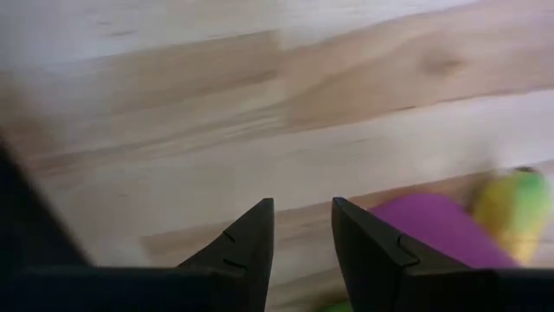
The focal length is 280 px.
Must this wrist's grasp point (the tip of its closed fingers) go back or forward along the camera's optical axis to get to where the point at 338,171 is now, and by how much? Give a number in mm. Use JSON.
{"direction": "forward", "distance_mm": 31}

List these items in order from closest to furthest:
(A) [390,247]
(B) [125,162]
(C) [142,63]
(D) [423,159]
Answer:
(A) [390,247]
(C) [142,63]
(B) [125,162]
(D) [423,159]

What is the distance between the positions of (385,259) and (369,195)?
0.297 ft

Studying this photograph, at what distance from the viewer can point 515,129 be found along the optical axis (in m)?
0.141

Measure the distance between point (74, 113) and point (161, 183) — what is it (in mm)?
45

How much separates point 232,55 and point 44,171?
0.096 meters

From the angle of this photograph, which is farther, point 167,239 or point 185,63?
point 167,239

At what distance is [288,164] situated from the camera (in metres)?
0.134

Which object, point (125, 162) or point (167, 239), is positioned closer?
point (125, 162)

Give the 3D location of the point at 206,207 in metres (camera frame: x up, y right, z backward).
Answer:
(-0.025, -0.037, -0.142)

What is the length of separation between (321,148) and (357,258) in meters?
0.062

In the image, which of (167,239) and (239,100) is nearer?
(239,100)

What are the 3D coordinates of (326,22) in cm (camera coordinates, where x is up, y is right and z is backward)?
(5.0, 1.8, -10.4)

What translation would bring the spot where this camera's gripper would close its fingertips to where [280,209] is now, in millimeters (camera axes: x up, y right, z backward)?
(-8, -9, -39)

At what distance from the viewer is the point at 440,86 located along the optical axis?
0.123m

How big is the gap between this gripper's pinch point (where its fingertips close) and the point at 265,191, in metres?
0.036

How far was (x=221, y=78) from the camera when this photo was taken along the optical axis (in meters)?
0.109

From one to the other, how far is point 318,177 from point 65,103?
0.112 m

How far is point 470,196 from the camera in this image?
163mm

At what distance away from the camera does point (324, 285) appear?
18.9cm

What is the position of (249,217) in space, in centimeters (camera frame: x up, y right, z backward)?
(-1.8, -0.9, -8.5)

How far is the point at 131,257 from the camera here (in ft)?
0.505

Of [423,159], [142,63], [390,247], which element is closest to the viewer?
[390,247]

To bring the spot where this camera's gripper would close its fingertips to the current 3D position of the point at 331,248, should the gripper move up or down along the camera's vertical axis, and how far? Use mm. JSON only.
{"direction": "down", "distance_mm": 36}

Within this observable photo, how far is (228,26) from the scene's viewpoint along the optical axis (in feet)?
0.328

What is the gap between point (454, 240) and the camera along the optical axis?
0.123 m

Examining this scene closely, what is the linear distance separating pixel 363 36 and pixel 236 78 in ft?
0.169
